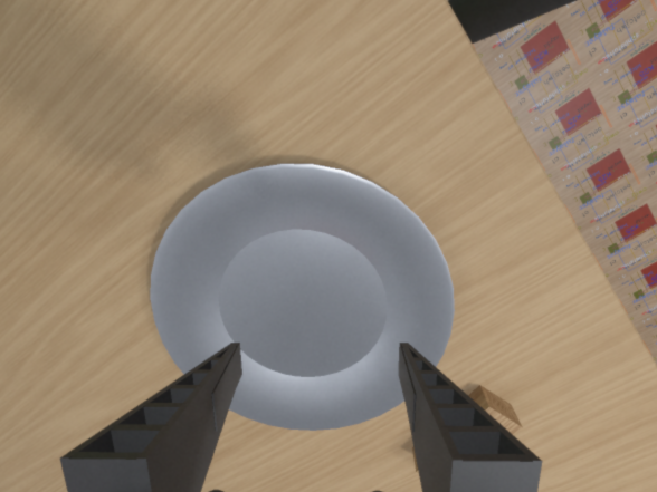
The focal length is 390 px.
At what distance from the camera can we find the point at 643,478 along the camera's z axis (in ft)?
1.35

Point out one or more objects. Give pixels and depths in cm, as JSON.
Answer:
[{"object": "plate", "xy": [303, 292], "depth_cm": 35.1}]

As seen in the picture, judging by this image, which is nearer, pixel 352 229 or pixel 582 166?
pixel 352 229

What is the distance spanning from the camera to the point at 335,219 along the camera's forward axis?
31.9cm

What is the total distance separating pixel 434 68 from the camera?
283mm

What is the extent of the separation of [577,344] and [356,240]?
229 mm

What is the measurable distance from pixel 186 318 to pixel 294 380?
12.0 cm

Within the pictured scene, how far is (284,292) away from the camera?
0.35m

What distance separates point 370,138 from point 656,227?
4.405 feet

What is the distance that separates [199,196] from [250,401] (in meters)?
0.21

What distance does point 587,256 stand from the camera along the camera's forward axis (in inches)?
12.84

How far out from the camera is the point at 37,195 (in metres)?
0.34

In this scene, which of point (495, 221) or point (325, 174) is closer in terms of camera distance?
point (325, 174)

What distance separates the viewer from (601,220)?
121.2cm

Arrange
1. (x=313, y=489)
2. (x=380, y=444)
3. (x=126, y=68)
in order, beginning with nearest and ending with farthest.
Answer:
(x=126, y=68)
(x=380, y=444)
(x=313, y=489)

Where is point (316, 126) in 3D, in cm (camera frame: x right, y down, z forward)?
(-0.9, -9.1, 30.3)

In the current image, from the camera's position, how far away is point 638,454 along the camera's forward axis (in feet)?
1.31

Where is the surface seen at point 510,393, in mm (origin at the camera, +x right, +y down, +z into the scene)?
(179, 146, 382)
